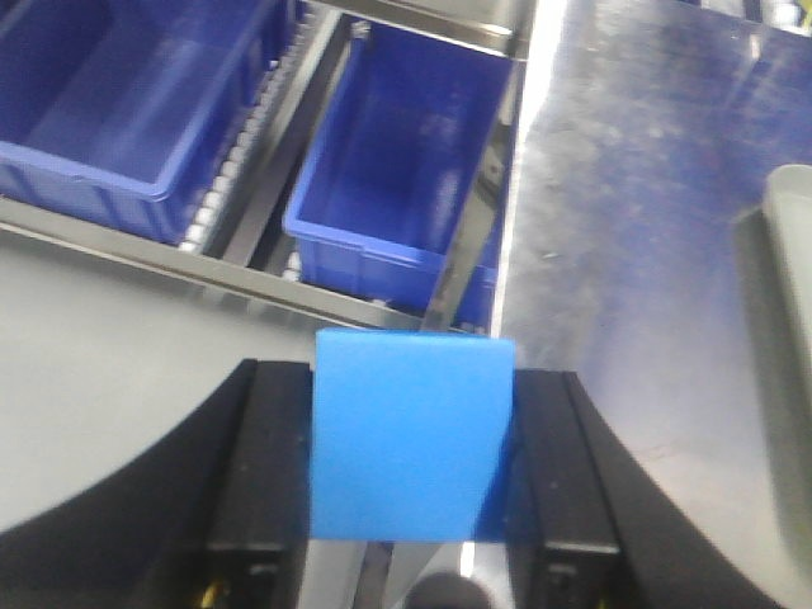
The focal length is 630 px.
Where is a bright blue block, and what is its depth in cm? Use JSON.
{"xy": [412, 406], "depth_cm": 10.4}
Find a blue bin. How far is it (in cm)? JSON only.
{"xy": [387, 174], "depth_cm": 97.4}
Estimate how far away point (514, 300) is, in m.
0.324
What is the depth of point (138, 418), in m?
0.941
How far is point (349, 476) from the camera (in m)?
0.105
